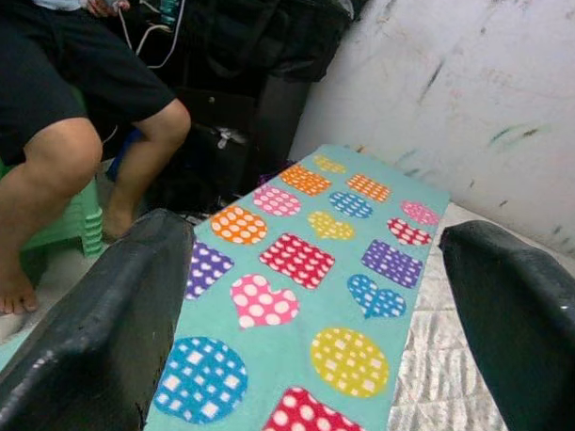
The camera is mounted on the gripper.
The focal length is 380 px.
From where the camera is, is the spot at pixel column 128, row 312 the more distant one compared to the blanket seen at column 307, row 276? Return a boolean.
False

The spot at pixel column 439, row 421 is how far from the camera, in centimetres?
Approximately 54.6 cm

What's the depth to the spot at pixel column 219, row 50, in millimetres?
Approximately 1059 mm

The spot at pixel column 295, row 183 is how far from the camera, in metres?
Approximately 1.035 m

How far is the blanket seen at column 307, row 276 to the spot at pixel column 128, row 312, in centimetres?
Approximately 67.9 cm

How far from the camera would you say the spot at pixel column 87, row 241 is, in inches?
Approximately 40.9 in

